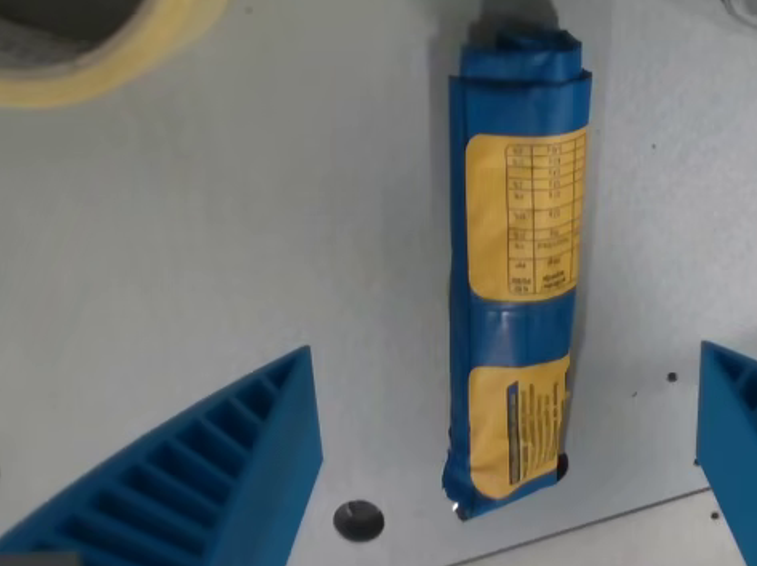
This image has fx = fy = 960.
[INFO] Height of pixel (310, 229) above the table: 0 centimetres
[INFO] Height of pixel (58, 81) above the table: 5 centimetres
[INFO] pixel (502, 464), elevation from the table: 3 centimetres
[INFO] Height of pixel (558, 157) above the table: 3 centimetres
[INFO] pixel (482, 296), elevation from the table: 3 centimetres
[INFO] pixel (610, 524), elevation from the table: 0 centimetres
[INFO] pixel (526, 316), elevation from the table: 3 centimetres
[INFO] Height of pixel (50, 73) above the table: 5 centimetres
